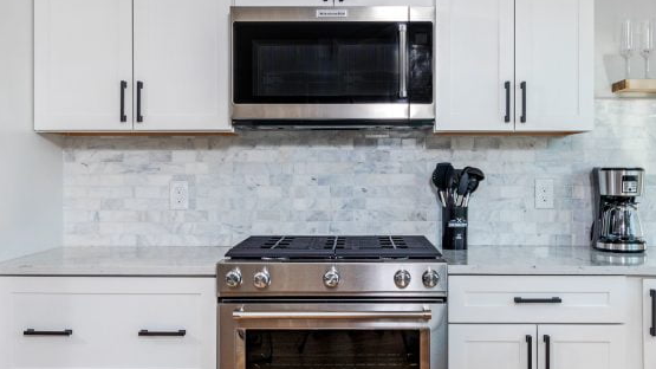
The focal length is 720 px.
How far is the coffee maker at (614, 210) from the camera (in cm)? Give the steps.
Opposite edges: (617, 166), (617, 253)
True size ≈ 33.1 cm
Size in the image = 253 − 166 = 87 px
Distance from the camera = focal length × true size ÷ size in the image = 720 × 33.1 ÷ 87 = 273.9 cm
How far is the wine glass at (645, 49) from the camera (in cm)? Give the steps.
Opposite edges: (646, 19), (646, 79)
True size ≈ 23.9 cm
Size in the image = 79 − 19 = 60 px
Distance from the camera = focal length × true size ÷ size in the image = 720 × 23.9 ÷ 60 = 286.8 cm
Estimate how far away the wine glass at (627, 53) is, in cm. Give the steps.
Opposite edges: (625, 19), (626, 79)
True size ≈ 24.1 cm
Size in the image = √((626 − 625)² + (79 − 19)²) = 60 px
Distance from the camera = focal length × true size ÷ size in the image = 720 × 24.1 ÷ 60 = 289.2 cm
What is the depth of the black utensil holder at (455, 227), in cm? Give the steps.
Opposite edges: (455, 206), (454, 250)
True size ≈ 17.7 cm
Size in the image = √((455 − 454)² + (250 − 206)²) = 44 px
Distance from the camera = focal length × true size ÷ size in the image = 720 × 17.7 ÷ 44 = 289.6 cm
